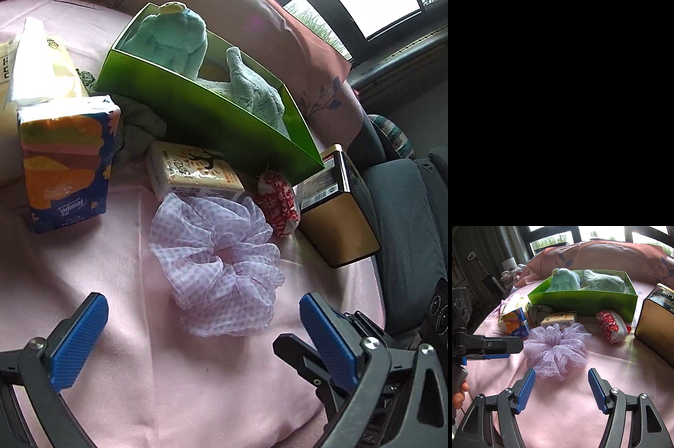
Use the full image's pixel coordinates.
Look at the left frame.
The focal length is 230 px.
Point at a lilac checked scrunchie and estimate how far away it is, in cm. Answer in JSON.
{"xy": [219, 268], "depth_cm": 14.0}
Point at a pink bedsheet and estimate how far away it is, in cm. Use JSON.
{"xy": [19, 283], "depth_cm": 9.4}
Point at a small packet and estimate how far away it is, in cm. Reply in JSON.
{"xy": [195, 172], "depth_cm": 16.7}
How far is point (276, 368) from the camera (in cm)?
17.9
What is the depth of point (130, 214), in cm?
15.8
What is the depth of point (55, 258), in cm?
11.3
